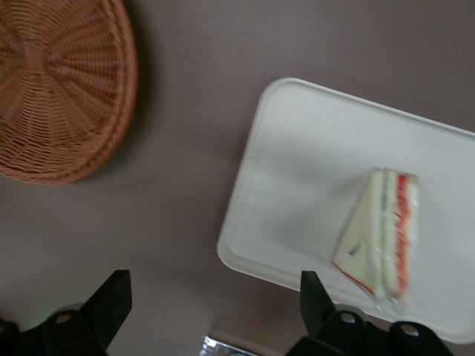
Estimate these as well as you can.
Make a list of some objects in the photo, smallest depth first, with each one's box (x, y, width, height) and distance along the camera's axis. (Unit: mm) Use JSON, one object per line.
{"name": "clear plastic object", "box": [333, 168, 86, 142], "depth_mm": 294}
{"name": "white tray", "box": [217, 79, 258, 264], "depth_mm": 346}
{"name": "brown wicker basket", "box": [0, 0, 137, 184], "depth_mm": 347}

